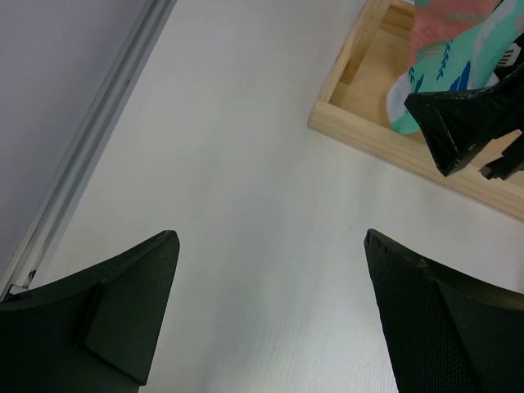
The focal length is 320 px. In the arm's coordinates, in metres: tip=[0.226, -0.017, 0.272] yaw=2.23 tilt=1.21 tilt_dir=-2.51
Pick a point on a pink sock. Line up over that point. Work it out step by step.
Pink sock: pixel (440, 20)
Going straight down, the gripper lands at: (254, 282)
Error right in the image ≈ 0.210 m
Error up in the image ≈ 0.289 m
Image right, in the arm's axes = (cos(yaw), sin(yaw)) = (cos(2.23), sin(2.23)) = (-0.612, 0.790)
Image up, in the arm's axes = (-sin(yaw), cos(yaw)) = (-0.790, -0.612)
Move = error right × image right + error up × image up = 0.210 × (-0.612, 0.790) + 0.289 × (-0.790, -0.612) = (-0.357, -0.011) m
Target = tip + move = (0.226, -0.017) + (-0.357, -0.011) = (-0.131, -0.028) m
Distance to move = √((-0.357)² + (-0.011)²) = 0.357 m
Lined up to begin with (within 0.02 m)? 0.357 ≥ 0.02, so no
